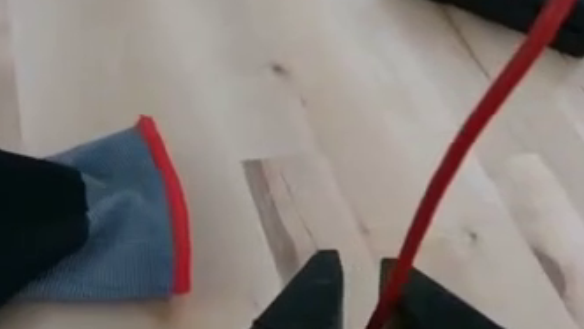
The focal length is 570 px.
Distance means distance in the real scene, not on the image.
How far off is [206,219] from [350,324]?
74mm

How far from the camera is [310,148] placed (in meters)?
0.28

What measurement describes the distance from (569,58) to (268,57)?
225 mm

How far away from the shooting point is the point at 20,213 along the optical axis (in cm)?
20.6

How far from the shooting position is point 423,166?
0.964 ft

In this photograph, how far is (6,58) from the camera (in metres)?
0.27

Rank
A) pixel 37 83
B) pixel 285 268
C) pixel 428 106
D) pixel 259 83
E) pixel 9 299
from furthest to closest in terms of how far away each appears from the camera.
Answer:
pixel 428 106
pixel 259 83
pixel 37 83
pixel 285 268
pixel 9 299

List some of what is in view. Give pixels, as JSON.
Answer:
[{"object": "red cord", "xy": [474, 124]}]

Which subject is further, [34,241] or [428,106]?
[428,106]

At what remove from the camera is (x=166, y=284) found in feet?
0.67

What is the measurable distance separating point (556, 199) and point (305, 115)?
0.474ft

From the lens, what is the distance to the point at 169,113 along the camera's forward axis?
272 mm

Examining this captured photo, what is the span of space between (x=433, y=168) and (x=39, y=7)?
21.7 cm

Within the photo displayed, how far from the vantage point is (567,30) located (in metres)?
0.38

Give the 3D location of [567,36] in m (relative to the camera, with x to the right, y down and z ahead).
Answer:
(0.190, -0.088, 0.387)

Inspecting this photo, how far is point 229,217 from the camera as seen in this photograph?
0.803 feet

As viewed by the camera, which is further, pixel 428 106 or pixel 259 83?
pixel 428 106

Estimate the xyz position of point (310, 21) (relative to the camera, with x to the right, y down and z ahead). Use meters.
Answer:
(0.011, -0.085, 0.343)
